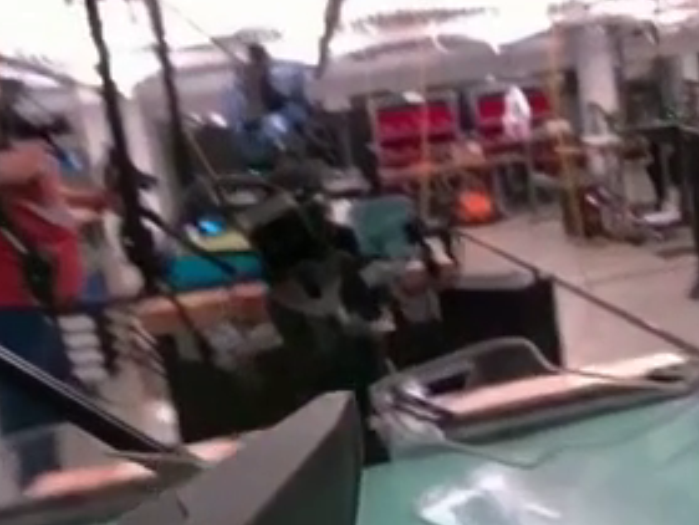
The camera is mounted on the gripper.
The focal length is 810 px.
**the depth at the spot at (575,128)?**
4.94 m

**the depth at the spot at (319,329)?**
0.58 m

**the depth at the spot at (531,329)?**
2.81 m

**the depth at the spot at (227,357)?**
0.62 m

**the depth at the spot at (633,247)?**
5.19 m

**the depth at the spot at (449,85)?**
4.93 m

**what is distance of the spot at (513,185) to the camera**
4.99 m

